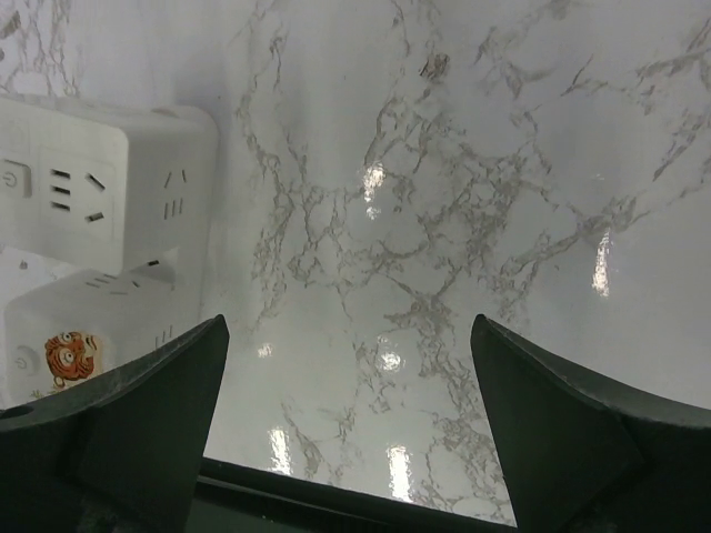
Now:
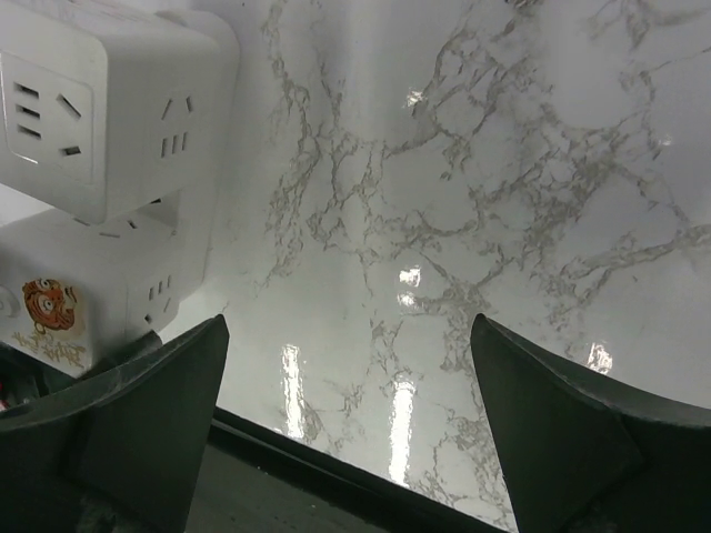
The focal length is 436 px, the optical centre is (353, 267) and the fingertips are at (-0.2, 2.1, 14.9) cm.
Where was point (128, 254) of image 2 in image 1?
[136, 307]
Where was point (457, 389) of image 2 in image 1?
[436, 392]
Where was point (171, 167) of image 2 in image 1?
[172, 226]
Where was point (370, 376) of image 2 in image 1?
[359, 397]
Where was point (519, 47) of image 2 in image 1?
[436, 105]
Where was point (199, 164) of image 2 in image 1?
[192, 226]
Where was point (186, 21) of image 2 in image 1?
[175, 113]
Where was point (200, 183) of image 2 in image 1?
[191, 244]
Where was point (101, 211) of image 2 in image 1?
[119, 264]
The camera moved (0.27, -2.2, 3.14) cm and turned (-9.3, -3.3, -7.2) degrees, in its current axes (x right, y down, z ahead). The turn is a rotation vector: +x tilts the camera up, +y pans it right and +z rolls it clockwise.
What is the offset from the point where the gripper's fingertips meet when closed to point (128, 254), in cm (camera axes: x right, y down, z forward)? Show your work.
Match in image 1: (136, 307)
Lens distortion: small
Without the rotation = (136, 307) rotated by (9.3, 3.3, 7.2) degrees = (167, 211)
Disparity in y = 211 - 254 = -43 px
Pixels from centre = 211 - 267 = -56 px
Depth = (focal length * move down - pixels from centre * move ahead) / disparity = (436 * (-2.2) - (-56) * 3.14) / (-43) = (-959.2 - (-175.84)) / (-43) = -783.36 / (-43) = 18.2 cm
Right of the camera = (x - centre x) * depth / focal length = (128 - 353) * 18.2 / 436 = -9.4 cm
Down from the camera = (y - centre y) * depth / focal length = (254 - 267) * 18.2 / 436 = -0.5 cm
From the fingertips = (right, down, depth) - fingertips = (-9.4, -0.5, 18.2) - (-0.2, 2.1, 14.9) = (-9.2, -2.6, 3.3) cm
Between the fingers? no
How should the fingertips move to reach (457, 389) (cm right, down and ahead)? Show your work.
Match in image 1: (436, 392)
Lens distortion: small
Without the rotation = (436, 392) rotated by (9.3, 3.3, 7.2) degrees = (447, 330)
Disparity in y = 330 - 389 = -59 px
Pixels from centre = 330 - 267 = 63 px
Depth = (focal length * move down - pixels from centre * move ahead) / disparity = (436 * (-2.2) - 63 * 3.14) / (-59) = (-959.2 - 197.82) / (-59) = -1157.02 / (-59) = 19.6 cm
Right of the camera = (x - centre x) * depth / focal length = (457 - 353) * 19.6 / 436 = 4.7 cm
Down from the camera = (y - centre y) * depth / focal length = (389 - 267) * 19.6 / 436 = 5.5 cm
From the fingertips = (right, down, depth) - fingertips = (4.7, 5.5, 19.6) - (-0.2, 2.1, 14.9) = (4.9, 3.4, 4.7) cm
Between the fingers? no
